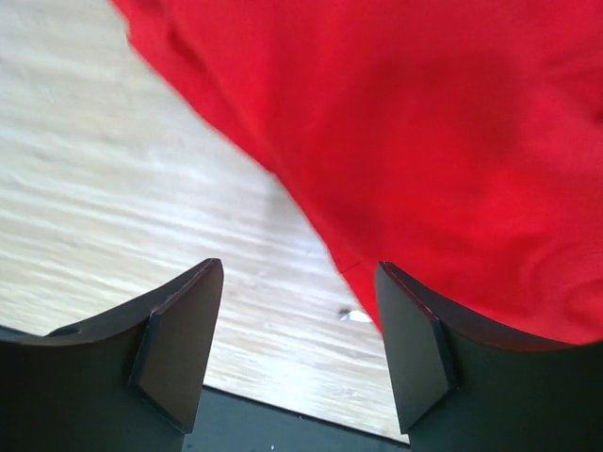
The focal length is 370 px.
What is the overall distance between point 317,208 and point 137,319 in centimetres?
15.1

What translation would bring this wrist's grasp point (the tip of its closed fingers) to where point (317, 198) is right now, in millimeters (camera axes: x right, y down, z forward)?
(12, -34, 73)

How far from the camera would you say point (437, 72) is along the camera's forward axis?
0.630ft

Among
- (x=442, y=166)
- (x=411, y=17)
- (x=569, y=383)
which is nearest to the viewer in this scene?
(x=569, y=383)

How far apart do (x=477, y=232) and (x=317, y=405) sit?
0.172m

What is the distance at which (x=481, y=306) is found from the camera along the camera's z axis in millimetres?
220

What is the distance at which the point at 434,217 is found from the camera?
0.214m

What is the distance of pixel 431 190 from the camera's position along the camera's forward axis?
0.211 meters

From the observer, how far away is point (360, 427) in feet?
0.907

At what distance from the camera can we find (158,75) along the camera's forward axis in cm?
22.2

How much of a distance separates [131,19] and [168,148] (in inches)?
2.92

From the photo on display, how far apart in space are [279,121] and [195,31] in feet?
0.218

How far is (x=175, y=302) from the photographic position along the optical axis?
0.098m

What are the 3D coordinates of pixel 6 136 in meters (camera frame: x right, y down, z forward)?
(-0.205, -0.062, 0.252)

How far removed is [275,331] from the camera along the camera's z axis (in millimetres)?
263

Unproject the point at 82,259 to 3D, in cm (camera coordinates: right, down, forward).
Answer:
(-16.4, 2.5, 27.2)

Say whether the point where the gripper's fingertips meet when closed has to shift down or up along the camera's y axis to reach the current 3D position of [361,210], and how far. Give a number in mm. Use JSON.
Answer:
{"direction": "up", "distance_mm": 27}

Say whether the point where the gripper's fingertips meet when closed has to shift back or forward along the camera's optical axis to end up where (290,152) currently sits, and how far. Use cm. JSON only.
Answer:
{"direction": "forward", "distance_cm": 6.8}

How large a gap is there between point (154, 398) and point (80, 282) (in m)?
0.237

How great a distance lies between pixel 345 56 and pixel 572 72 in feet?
0.364

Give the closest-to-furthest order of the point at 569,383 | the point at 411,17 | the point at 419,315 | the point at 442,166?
the point at 569,383, the point at 419,315, the point at 411,17, the point at 442,166

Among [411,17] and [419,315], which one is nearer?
[419,315]

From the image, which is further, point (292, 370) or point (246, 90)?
point (292, 370)

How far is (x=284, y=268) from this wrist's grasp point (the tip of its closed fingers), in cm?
9.9

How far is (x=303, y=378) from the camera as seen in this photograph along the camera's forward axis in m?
0.271

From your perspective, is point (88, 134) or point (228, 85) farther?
point (88, 134)

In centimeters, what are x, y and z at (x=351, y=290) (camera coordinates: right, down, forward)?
(3.2, 4.2, 24.1)
